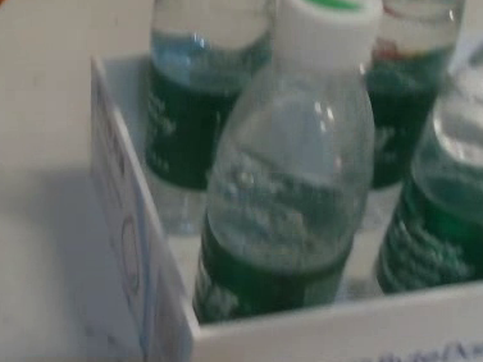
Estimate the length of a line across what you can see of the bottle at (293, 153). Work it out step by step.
Actual size ≈ 5.3 cm
Edges: (224, 136), (372, 173)
Size in the image = sqrt((372 - 224)^2 + (173 - 136)^2) = 153 px
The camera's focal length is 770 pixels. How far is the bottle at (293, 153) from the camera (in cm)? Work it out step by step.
Depth = focal length * actual size / size in the image = 770 * 5.3 / 153 = 26.7 cm
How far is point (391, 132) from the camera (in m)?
0.396
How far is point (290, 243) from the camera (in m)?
0.279
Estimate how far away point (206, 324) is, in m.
0.329
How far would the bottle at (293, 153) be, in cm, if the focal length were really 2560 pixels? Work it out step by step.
Depth = focal length * actual size / size in the image = 2560 * 5.3 / 153 = 88.7 cm
